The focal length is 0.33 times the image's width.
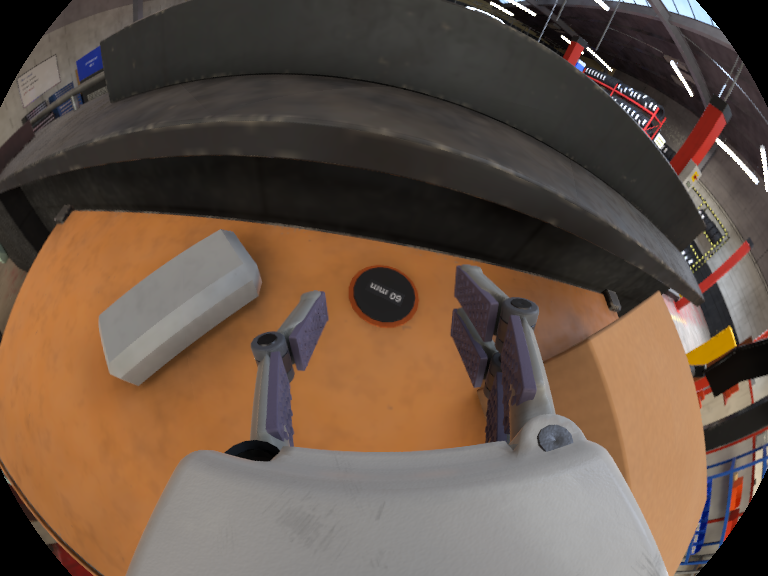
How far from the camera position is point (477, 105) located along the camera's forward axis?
269mm

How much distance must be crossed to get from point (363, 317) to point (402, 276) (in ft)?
0.17

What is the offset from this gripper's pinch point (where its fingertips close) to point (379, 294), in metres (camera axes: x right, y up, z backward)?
(-0.007, 0.009, -0.076)

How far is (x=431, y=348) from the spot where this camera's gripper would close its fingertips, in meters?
0.08

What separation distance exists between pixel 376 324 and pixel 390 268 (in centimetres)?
5.6

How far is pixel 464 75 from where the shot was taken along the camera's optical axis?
0.773 feet

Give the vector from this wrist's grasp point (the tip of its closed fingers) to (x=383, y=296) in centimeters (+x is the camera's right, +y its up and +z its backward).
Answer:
(-0.4, 0.8, -7.6)

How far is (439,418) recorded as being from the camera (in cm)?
16.5

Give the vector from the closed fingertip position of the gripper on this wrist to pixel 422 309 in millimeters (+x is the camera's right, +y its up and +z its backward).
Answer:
(29, -3, -82)

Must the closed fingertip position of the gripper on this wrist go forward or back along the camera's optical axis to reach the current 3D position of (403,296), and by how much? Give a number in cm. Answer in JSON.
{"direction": "forward", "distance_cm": 8.0}

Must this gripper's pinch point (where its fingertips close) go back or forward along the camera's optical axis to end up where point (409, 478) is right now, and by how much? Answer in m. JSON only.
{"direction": "back", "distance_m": 0.098}

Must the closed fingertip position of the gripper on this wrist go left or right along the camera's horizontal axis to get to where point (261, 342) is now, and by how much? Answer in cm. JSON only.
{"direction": "left", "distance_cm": 5.1}

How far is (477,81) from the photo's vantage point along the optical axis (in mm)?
240

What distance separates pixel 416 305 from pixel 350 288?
0.184 feet

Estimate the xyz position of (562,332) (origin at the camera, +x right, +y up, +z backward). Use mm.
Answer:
(199, -50, -234)

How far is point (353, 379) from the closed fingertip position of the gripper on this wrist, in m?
0.07

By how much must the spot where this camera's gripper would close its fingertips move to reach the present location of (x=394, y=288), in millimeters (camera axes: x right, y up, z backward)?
(5, 14, -83)

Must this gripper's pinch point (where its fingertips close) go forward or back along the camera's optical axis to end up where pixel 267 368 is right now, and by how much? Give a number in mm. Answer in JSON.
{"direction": "back", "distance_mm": 51}

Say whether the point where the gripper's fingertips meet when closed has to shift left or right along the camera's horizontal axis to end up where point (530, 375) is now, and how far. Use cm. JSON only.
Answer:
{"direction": "right", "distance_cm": 3.2}

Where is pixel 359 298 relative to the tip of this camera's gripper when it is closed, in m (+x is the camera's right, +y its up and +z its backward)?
(-0.023, 0.006, -0.070)
